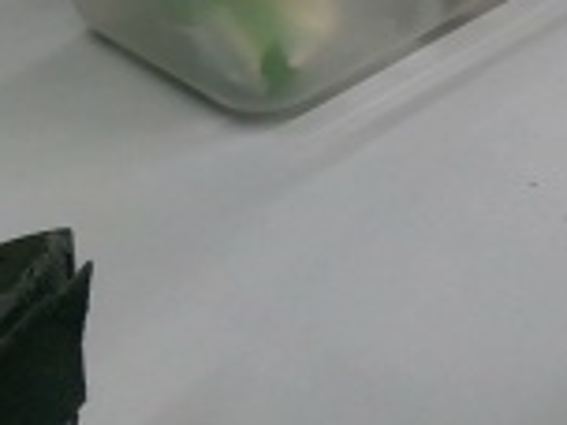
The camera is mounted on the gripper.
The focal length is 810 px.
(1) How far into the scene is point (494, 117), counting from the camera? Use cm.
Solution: Maybe 26.0 cm.
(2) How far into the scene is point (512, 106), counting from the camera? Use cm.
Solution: Maybe 26.3 cm.
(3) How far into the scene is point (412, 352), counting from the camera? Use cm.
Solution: Maybe 19.1 cm.
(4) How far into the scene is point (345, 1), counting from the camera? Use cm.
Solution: Maybe 25.4 cm.
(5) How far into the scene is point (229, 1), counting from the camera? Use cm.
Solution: Maybe 23.4 cm.
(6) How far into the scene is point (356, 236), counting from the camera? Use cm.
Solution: Maybe 22.4 cm.
